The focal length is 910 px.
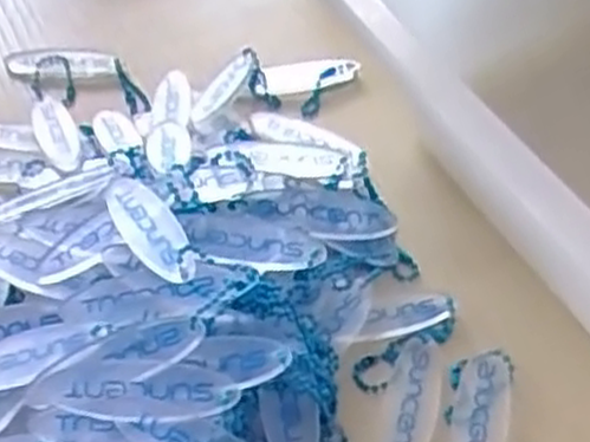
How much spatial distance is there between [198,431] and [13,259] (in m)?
0.108

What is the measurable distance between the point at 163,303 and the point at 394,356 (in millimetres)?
82

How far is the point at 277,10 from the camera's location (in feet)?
1.577

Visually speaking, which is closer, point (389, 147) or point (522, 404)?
point (522, 404)

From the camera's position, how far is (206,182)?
34.2cm

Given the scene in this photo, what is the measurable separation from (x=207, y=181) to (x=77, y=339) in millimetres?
89

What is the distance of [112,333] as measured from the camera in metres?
0.277

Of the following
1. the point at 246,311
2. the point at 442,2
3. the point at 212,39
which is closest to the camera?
the point at 246,311

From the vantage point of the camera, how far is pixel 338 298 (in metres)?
0.313

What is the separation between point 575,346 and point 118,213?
159 mm

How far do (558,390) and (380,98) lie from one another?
170 millimetres

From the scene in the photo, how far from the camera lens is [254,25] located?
474mm

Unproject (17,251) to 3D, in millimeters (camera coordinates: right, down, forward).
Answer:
(-98, 11, 323)

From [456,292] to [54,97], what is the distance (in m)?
0.213

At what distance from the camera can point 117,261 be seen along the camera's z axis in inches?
11.86

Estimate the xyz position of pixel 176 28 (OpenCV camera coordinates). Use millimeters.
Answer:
(-60, -96, 479)

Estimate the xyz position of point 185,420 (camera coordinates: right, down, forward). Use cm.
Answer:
(-3.1, 5.7, 25.3)

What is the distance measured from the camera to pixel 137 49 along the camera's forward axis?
1.541 feet

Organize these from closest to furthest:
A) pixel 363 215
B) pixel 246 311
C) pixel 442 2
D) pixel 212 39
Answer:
pixel 246 311 → pixel 363 215 → pixel 442 2 → pixel 212 39

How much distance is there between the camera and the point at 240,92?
41.1cm

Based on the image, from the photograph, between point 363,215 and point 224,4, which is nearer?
point 363,215

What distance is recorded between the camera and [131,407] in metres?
0.254

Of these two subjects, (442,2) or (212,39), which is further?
(212,39)
